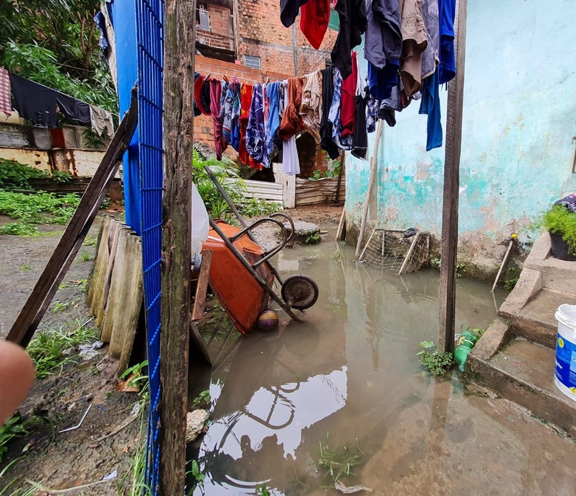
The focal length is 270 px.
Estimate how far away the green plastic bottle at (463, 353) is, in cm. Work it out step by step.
Endpoints: (474, 332), (459, 369)
Physical span ≈ 35.6 cm
Span in the image = √((474 − 459)² + (369 − 332)²) = 40 px
Distance = focal length × physical span ÷ span in the image = 270 × 35.6 ÷ 40 = 240.3 cm
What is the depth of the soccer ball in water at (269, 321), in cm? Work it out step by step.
Endpoints: (257, 320), (279, 320)
Physical span ≈ 23.9 cm
Span in the image = 279 − 257 = 22 px
Distance = focal length × physical span ÷ span in the image = 270 × 23.9 ÷ 22 = 293.3 cm
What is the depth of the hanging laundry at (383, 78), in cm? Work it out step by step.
Endpoints: (387, 61), (387, 98)
Physical span ≈ 27.9 cm
Span in the image = 98 − 61 = 37 px
Distance = focal length × physical span ÷ span in the image = 270 × 27.9 ÷ 37 = 203.6 cm
